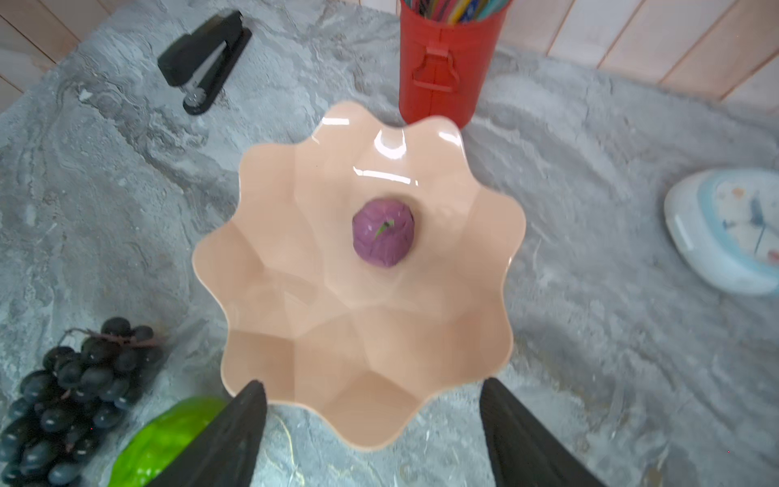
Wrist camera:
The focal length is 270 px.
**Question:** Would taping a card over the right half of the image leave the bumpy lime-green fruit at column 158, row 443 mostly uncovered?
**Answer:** Yes

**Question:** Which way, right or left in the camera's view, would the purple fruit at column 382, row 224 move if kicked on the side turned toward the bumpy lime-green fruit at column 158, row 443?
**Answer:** Right

